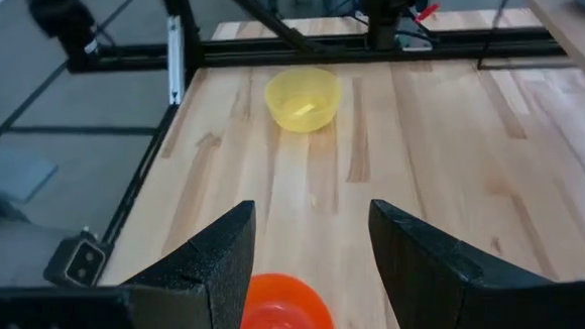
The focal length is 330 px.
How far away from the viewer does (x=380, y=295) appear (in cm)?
33.8

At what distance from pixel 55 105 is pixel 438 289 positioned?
97.08 inches

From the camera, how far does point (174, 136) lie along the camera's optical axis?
20.64 inches

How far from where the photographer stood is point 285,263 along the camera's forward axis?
36.9cm

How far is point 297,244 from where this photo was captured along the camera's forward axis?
384mm

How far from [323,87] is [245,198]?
22.4 centimetres

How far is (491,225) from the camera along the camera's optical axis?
0.378 m

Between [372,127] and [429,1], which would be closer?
[372,127]

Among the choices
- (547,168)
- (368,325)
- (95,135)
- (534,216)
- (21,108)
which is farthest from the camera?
(21,108)

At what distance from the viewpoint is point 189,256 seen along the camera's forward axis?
0.068 metres

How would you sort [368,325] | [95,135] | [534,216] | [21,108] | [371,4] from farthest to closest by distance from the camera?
[21,108], [95,135], [371,4], [534,216], [368,325]

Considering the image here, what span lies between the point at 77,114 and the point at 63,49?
1.514 m

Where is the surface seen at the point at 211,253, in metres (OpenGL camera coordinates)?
(-0.017, -0.019, -0.069)

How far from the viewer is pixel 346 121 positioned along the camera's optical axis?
1.683 ft

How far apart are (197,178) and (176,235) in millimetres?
91

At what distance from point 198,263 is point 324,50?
1.947 feet

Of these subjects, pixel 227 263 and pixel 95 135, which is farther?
pixel 95 135

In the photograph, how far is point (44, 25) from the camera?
595 millimetres

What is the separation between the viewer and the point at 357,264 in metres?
0.361

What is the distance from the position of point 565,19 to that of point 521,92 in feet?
0.526

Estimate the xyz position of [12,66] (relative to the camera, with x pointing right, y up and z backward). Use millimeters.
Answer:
(-2069, 726, -2372)

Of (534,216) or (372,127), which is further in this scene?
(372,127)

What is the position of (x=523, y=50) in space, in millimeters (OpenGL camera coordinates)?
(405, 198, -575)
